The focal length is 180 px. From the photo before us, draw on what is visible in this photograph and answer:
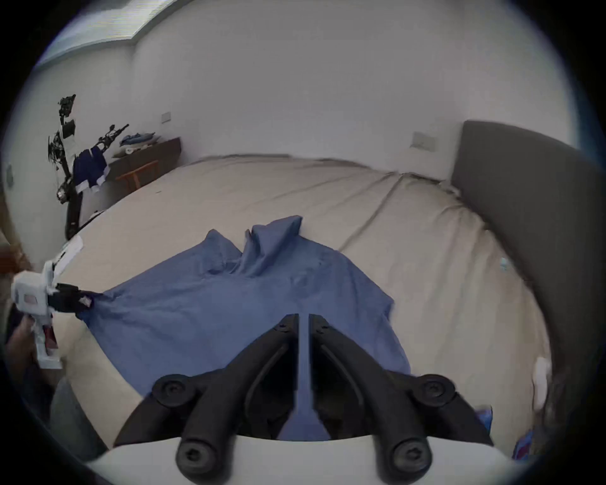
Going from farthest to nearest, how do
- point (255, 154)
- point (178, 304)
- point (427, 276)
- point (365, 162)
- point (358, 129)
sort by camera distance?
point (255, 154) > point (365, 162) > point (358, 129) > point (427, 276) > point (178, 304)

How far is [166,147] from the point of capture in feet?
3.782

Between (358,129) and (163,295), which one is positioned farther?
(358,129)

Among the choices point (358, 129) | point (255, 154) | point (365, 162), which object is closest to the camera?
point (358, 129)

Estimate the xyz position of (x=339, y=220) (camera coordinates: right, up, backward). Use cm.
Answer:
(10.2, 6.2, -48.6)

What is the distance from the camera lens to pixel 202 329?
0.232 meters

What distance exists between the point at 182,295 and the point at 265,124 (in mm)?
1228

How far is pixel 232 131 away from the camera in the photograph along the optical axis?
3.773 ft

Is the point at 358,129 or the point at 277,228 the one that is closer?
the point at 277,228

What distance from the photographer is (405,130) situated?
0.856 meters

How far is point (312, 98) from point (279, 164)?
509mm

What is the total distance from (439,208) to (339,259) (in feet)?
1.917

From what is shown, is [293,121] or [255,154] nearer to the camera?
[293,121]

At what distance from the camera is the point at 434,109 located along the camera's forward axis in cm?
69.7

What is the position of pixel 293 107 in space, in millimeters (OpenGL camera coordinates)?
(-62, 890, -964)

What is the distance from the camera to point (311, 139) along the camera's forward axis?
1.075m

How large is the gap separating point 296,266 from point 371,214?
313 millimetres

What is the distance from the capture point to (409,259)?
1.200ft

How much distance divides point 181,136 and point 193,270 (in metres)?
1.672

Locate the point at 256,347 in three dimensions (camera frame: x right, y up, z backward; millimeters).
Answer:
(-22, -49, -73)

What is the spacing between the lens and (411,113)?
778mm

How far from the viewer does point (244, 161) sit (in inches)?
42.10

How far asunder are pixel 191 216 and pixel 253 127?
3.170ft
